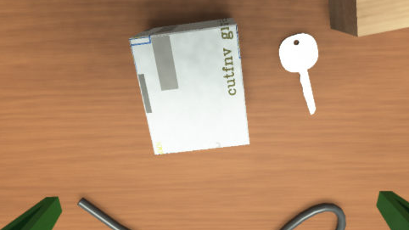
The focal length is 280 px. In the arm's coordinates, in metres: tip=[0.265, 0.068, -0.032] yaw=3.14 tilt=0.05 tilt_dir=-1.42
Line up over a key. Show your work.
Key: pixel (299, 61)
Where the gripper would land: (218, 121)
Gap right in the picture: about 0.055 m
Gap up in the picture: about 0.025 m
Picture right, in the arm's axes = (cos(yaw), sin(yaw)) = (cos(3.14), sin(3.14)) = (-1.000, 0.002)
Picture up, in the arm's axes = (-sin(yaw), cos(yaw)) = (-0.002, -1.000)
Move = gap right * picture right + gap up * picture up = 0.055 * (-1.000, 0.002) + 0.025 * (-0.002, -1.000) = (-0.055, -0.025) m
Goal = tip + move = (0.265, 0.068) + (-0.055, -0.025) = (0.210, 0.043) m
Distance to move = sqrt((-0.055)^2 + (-0.025)^2) = 0.060 m
Lined up before moving (within 0.02 m)? 0.060 >= 0.02, so no
